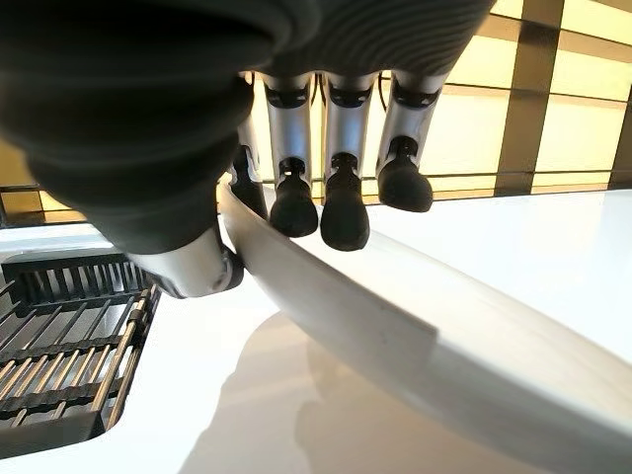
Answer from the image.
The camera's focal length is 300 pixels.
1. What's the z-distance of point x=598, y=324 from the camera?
It's about 25.6 cm away.
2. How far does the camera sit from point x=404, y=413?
16.4 cm or so.
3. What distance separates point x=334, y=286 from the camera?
7.5 cm from the camera.
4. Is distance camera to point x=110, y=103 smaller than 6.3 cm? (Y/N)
Y
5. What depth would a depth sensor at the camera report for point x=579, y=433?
Point x=579, y=433 sits about 6.1 cm away.
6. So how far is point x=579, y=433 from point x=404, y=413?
It comes to 11.7 cm.
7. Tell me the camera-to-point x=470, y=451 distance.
Maybe 14.4 cm.
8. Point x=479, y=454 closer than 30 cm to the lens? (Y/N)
Y
